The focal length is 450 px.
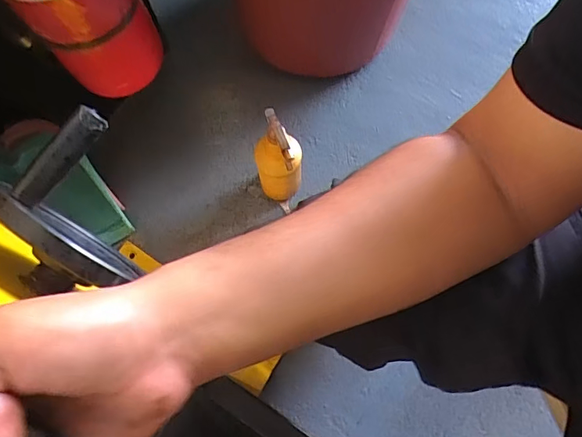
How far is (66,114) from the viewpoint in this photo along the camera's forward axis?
36.62 inches

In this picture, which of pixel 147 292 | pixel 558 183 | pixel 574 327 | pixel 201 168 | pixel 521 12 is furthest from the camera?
pixel 521 12

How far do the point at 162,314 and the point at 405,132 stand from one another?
94.5 cm

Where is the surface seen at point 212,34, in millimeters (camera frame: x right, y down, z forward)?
(-176, -411, 997)

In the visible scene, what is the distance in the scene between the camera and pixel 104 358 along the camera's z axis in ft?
0.63

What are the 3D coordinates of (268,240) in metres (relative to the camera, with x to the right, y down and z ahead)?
(-0.012, 0.012, 0.245)

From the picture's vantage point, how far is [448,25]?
3.435 feet

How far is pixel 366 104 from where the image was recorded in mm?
1007

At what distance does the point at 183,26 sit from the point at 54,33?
484 mm

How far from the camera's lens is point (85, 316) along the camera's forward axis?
0.632 feet

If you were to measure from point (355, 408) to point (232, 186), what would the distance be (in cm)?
51.7

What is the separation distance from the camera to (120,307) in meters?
0.20

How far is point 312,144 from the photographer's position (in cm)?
99.2

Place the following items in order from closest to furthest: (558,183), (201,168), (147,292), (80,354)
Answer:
(80,354), (147,292), (558,183), (201,168)

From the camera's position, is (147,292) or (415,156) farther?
(415,156)

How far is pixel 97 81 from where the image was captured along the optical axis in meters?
0.72

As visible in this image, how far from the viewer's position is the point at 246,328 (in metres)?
0.23

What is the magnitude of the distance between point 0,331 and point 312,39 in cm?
80.3

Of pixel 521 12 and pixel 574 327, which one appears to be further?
pixel 521 12

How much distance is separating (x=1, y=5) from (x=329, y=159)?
2.121ft

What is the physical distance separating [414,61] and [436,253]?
867mm

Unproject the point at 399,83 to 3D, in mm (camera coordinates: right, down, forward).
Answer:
(249, -311, 1026)
